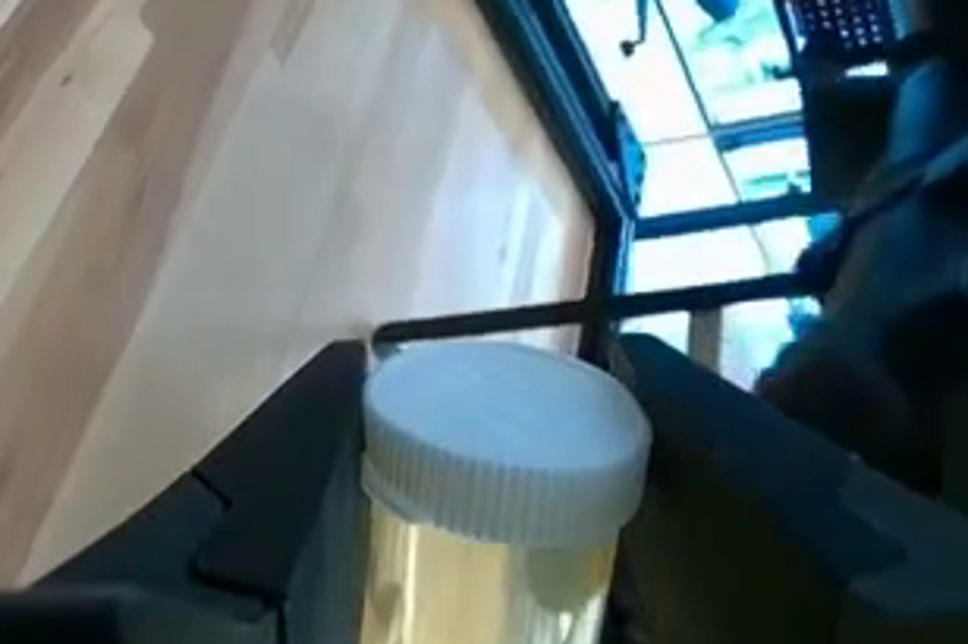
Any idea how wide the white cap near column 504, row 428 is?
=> 0.9 in
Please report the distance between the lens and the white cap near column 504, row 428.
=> 3.5 in
